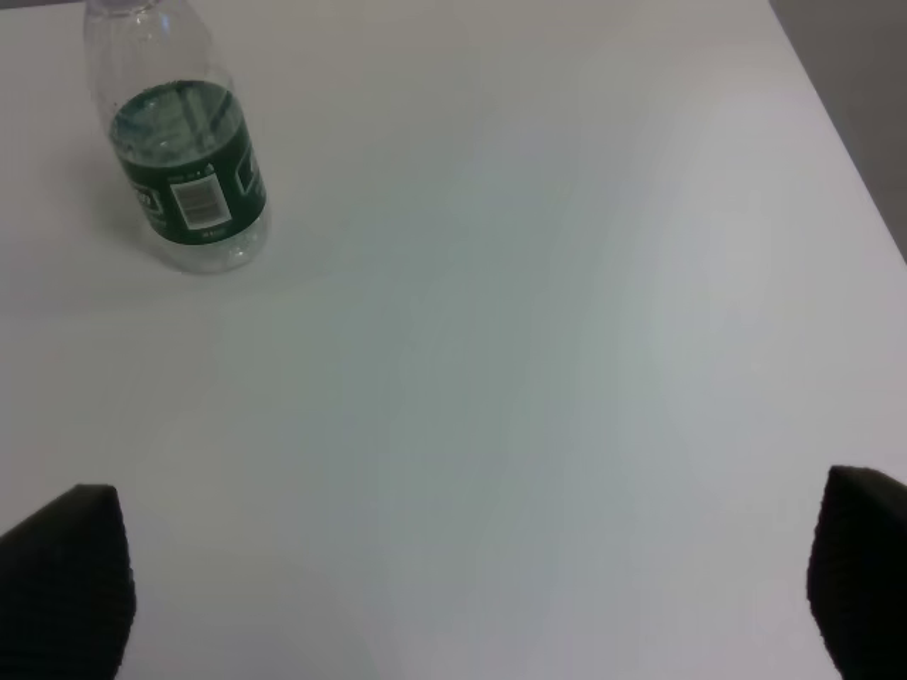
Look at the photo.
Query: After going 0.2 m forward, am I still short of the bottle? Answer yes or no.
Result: yes
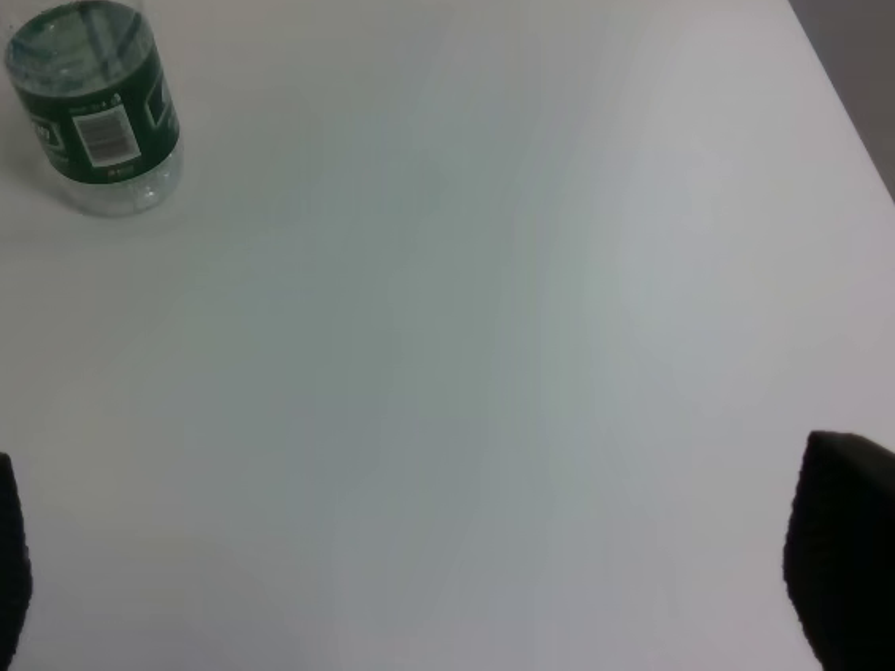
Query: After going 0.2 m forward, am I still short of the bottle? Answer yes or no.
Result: yes
